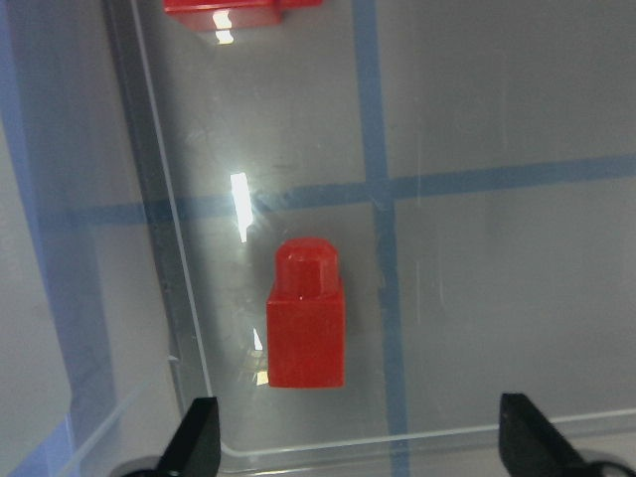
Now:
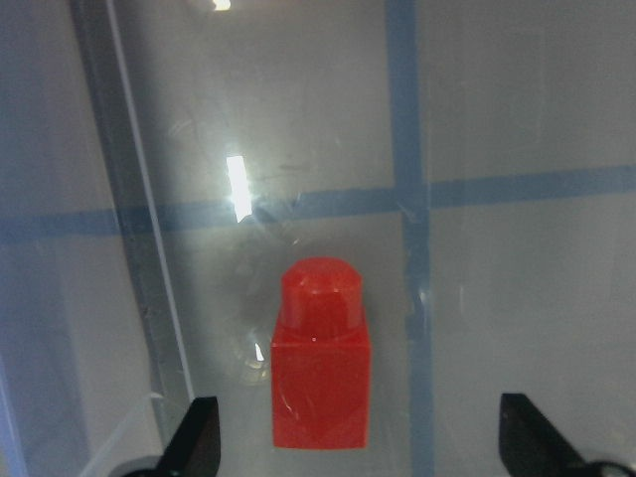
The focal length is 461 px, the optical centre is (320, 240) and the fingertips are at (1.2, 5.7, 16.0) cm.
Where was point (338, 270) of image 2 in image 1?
[319, 245]
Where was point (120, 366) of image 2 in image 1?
[145, 330]
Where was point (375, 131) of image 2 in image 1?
[348, 137]
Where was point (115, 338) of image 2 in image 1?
[142, 307]
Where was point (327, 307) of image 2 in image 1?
[310, 272]
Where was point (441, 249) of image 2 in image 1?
[405, 233]
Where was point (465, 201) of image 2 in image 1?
[423, 193]
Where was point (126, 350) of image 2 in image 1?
[150, 318]
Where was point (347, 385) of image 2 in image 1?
[326, 334]
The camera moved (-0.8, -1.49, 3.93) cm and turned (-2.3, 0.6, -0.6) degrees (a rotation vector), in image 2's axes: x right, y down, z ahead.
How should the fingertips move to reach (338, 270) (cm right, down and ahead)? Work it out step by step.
Match in image 1: (319, 245)
Lens distortion: small
Without the rotation = (319, 245) rotated by (2.3, -0.6, 0.6) degrees = (314, 226)
Parallax in y = 226 − 270 = -44 px
Pixels from centre = 226 − 240 = -14 px
Depth = (focal length × move down − pixels from centre × move ahead) ÷ parallax = (461 × (-1.49) − (-14) × 3.93) ÷ (-44) = (-686.89 − (-55.02)) ÷ (-44) = -631.87 ÷ (-44) = 14.4 cm
Right of the camera = (x − centre x) × depth ÷ focal length = (338 − 320) × 14.4 ÷ 461 = 0.6 cm
Down from the camera = (y − centre y) × depth ÷ focal length = (270 − 240) × 14.4 ÷ 461 = 0.9 cm
From the fingertips = (right, down, depth) − fingertips = (0.6, 0.9, 14.4) − (1.2, 5.7, 16.0) = (-0.6, -4.8, -1.6) cm
Between the fingers? no
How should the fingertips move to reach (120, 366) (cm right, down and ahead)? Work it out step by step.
Match in image 1: (145, 330)
Lens distortion: small
Without the rotation = (145, 330) rotated by (2.3, -0.6, 0.6) degrees = (140, 309)
Parallax in y = 309 − 366 = -57 px
Pixels from centre = 309 − 240 = 69 px
Depth = (focal length × move down − pixels from centre × move ahead) ÷ parallax = (461 × (-1.49) − 69 × 3.93) ÷ (-57) = (-686.89 − 271.17) ÷ (-57) = -958.06 ÷ (-57) = 16.8 cm
Right of the camera = (x − centre x) × depth ÷ focal length = (120 − 320) × 16.8 ÷ 461 = -7.3 cm
Down from the camera = (y − centre y) × depth ÷ focal length = (366 − 240) × 16.8 ÷ 461 = 4.6 cm
From the fingertips = (right, down, depth) − fingertips = (-7.3, 4.6, 16.8) − (1.2, 5.7, 16.0) = (-8.5, -1.1, 0.8) cm
Between the fingers? no
